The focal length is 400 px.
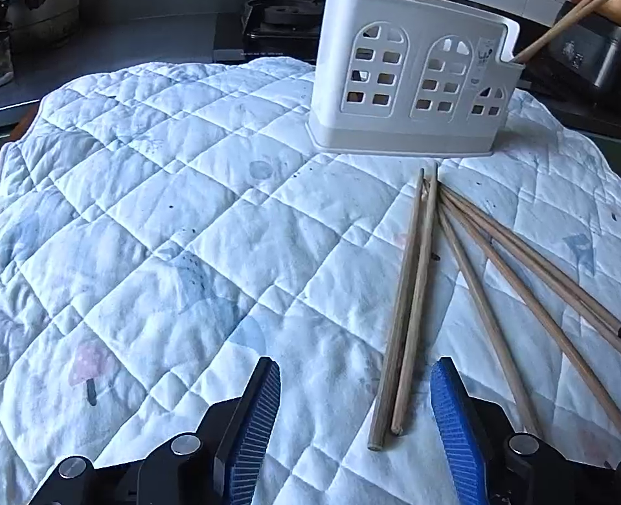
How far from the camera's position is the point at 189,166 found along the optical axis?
1.014 ft

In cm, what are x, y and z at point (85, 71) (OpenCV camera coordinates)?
(-37.7, -29.5, 53.3)

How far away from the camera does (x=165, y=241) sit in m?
0.245

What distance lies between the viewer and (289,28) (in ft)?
2.253

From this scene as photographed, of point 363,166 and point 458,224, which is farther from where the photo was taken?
point 363,166

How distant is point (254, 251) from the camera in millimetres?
243

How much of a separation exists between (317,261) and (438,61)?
197 mm

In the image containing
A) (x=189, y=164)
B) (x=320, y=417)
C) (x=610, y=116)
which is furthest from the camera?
(x=610, y=116)

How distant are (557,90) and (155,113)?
0.880m

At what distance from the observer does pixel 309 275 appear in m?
0.233

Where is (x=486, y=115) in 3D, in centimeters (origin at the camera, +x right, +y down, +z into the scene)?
(16.8, -13.5, 34.6)

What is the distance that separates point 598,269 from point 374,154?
222 mm

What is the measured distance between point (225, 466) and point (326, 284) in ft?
0.535

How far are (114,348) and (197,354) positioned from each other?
46 millimetres

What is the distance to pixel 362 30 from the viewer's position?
0.268 meters

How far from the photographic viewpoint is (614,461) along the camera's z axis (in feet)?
0.491

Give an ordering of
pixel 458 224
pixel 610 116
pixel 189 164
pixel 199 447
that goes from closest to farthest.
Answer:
pixel 199 447, pixel 458 224, pixel 189 164, pixel 610 116

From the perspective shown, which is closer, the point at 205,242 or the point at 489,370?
the point at 489,370

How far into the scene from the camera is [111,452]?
146 millimetres

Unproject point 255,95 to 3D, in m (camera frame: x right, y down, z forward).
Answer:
(-0.064, -0.173, 0.417)

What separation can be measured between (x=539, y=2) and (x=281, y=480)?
143.5 centimetres

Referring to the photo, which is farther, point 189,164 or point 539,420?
point 189,164

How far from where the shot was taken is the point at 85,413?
0.514 feet
